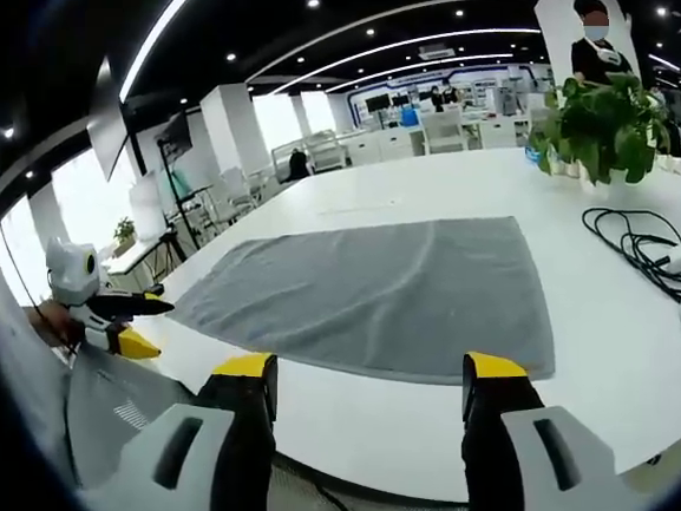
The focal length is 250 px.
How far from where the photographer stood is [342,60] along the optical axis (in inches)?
171.08

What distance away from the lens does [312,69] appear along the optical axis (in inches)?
182.06

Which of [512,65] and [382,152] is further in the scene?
[512,65]

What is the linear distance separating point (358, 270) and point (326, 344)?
153 mm

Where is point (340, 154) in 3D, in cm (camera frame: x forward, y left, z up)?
(296.4, 1.4, 127.5)

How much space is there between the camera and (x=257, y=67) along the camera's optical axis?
11.882ft

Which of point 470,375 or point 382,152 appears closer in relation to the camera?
point 470,375

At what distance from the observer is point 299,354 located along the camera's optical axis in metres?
0.293

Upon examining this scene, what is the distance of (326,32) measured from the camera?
294.3cm

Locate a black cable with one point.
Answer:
[639, 242]

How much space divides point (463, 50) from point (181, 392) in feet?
23.990

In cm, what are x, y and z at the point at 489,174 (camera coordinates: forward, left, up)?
(63.0, -44.7, 24.6)

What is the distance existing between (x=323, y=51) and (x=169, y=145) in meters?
4.087

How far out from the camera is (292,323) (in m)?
0.347

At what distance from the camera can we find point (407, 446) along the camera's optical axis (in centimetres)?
16.0

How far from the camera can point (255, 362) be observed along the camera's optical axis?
94 millimetres

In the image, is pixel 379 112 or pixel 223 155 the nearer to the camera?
pixel 223 155

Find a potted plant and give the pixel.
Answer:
(603,118)

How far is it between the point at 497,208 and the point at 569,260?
0.222m
